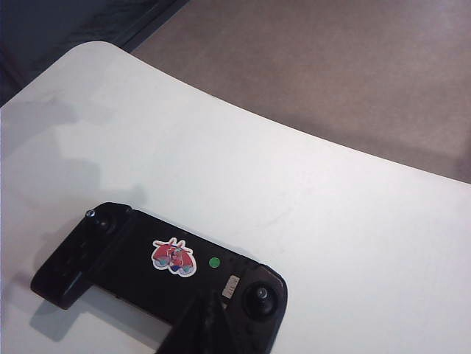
[request] Ignoring the half of the frame that the controller is missing from, which half remains to look at, right or left?
1. right 2. left
[reply] 2. left
[request] On which side should I place a label so it sits over the controller, left or right?
1. left 2. right
[reply] 1. left
